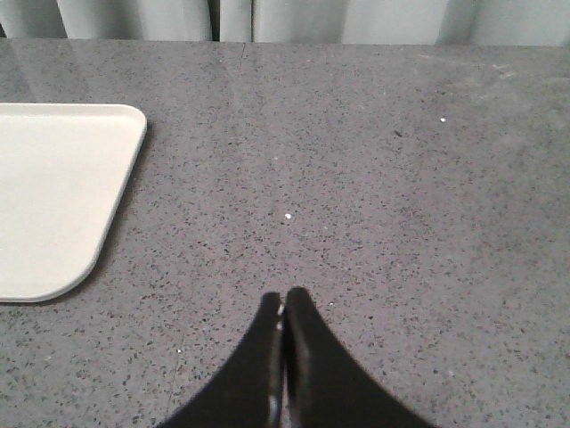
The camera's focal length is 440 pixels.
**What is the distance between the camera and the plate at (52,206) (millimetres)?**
approximately 352 mm

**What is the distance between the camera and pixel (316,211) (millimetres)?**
approximately 351 mm

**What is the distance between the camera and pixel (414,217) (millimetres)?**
approximately 347 mm

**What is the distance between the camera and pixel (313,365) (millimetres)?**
approximately 78 mm

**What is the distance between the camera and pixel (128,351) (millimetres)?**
approximately 269 mm

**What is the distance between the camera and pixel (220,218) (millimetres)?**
approximately 346 mm

